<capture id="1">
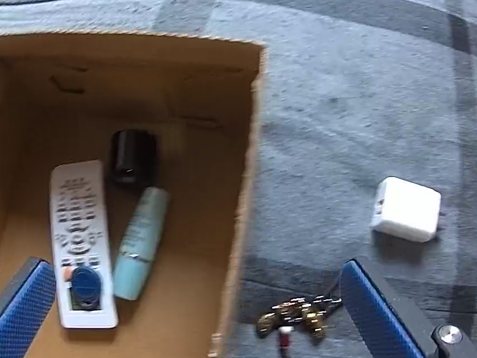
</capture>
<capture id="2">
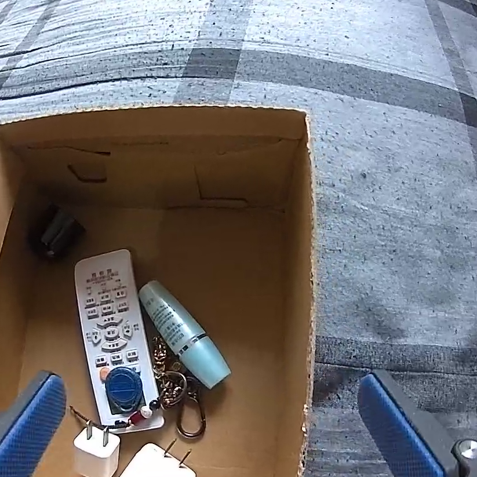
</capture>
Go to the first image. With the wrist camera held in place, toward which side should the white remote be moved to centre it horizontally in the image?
right
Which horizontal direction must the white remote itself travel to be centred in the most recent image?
right
